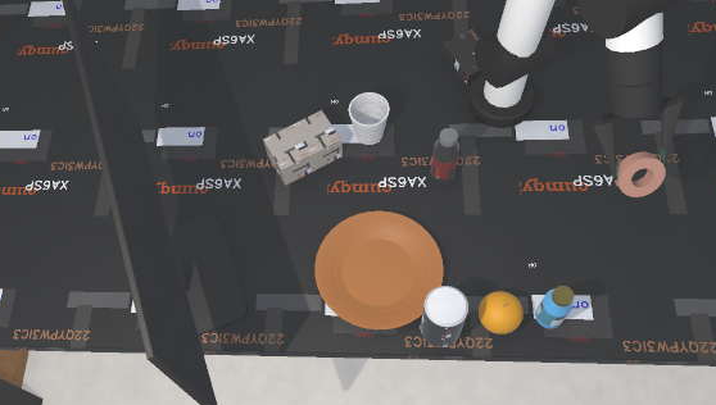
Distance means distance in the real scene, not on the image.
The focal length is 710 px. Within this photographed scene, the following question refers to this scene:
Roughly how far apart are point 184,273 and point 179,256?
3.6 centimetres

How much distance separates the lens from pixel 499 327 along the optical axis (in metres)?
1.146

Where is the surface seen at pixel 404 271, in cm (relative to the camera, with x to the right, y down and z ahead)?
(8.1, 12.0, 124.0)

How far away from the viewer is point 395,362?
2049 millimetres

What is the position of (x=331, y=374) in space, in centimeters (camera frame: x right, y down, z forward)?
(-7.6, 50.0, 203.5)

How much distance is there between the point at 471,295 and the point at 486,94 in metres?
0.383

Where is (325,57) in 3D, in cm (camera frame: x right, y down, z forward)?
(-6.8, -29.9, 146.2)

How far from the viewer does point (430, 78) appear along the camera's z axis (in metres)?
1.428

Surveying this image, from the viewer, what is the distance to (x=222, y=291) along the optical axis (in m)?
1.224

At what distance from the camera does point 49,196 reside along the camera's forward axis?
1.332 meters

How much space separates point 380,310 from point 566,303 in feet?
0.971

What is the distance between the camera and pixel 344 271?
1243mm

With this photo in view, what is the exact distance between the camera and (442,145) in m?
1.228

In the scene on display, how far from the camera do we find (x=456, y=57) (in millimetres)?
1414

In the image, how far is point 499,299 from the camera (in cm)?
115.3
